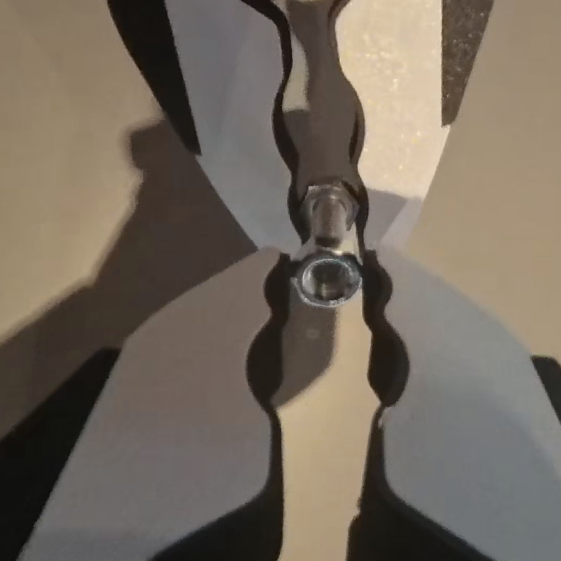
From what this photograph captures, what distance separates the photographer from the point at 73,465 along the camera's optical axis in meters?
0.076

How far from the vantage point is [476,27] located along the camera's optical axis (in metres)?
0.142

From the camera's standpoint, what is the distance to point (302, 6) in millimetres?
260

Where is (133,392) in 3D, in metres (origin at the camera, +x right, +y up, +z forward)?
(-0.021, -0.017, 0.087)

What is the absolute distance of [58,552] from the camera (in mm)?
66

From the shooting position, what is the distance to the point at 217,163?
16.4 centimetres

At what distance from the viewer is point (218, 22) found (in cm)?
14.6

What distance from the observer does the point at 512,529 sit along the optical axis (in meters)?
0.065

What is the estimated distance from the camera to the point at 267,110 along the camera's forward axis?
0.156 meters

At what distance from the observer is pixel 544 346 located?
0.971ft
